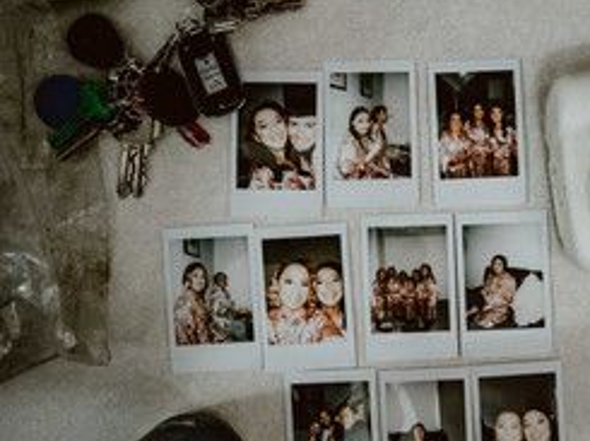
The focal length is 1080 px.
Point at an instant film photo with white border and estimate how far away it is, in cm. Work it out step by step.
Pixel: (278, 148)
Edges: (270, 220), (285, 73)
Apparent span = sqrt((285 - 270)**2 + (220 - 73)**2) = 148 px
Real span ~ 8.5 cm
Distance = focal length * real span / apparent span = 1080 * 8.5 / 148 = 62.0 cm
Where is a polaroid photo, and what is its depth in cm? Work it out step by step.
Pixel: (213, 297)
Edges: (205, 225), (217, 367)
Apparent span = sqrt((217 - 205)**2 + (367 - 225)**2) = 143 px
Real span ~ 8.2 cm
Distance = focal length * real span / apparent span = 1080 * 8.2 / 143 = 61.9 cm
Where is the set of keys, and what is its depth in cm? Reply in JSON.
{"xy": [172, 66], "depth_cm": 61.7}
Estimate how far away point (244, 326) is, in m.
0.618
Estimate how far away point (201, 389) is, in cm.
61.9
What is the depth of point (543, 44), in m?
0.614
